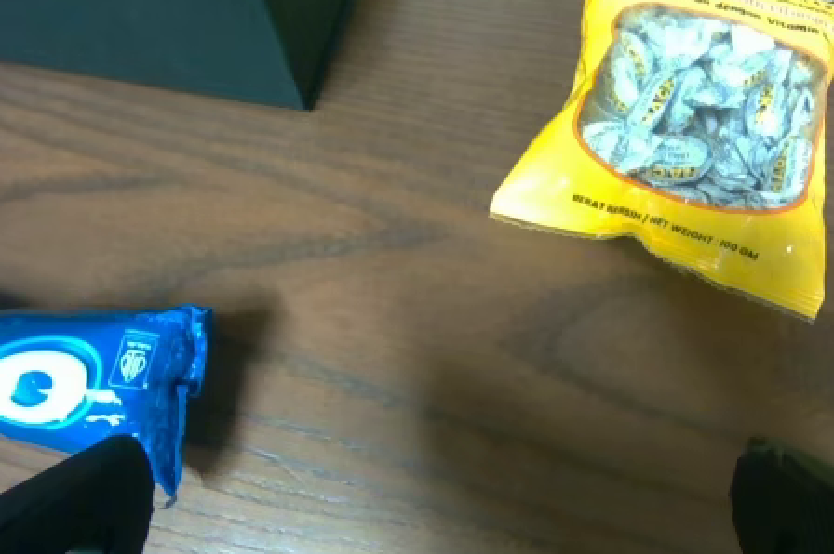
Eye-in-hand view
Question: Should the robot move its gripper left or right to line up with the yellow packet at [672, 160]?
Answer: right

Question: In the picture, do the jaws of the gripper sit to the left or to the right of the Oreo packet at [64, 380]?
Answer: right

Question: Would the gripper's fingertips pass the Oreo packet at [64, 380] on a forward move of 4.3 inches? Reply YES or NO.
Answer: YES

